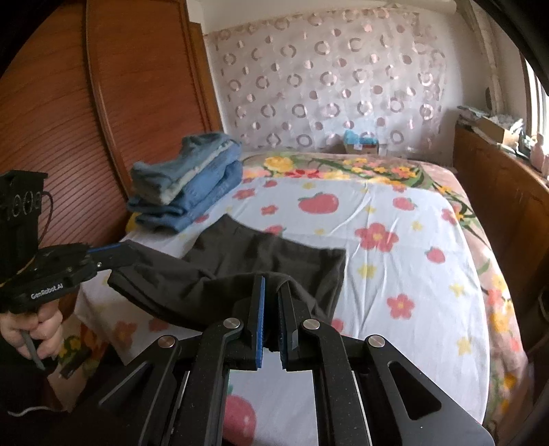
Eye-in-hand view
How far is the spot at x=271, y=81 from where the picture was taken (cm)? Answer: approximately 172 cm
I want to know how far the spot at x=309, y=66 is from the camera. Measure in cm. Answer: approximately 151 cm
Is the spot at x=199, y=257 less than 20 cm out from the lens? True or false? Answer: false
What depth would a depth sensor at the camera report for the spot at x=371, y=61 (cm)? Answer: approximately 127 cm
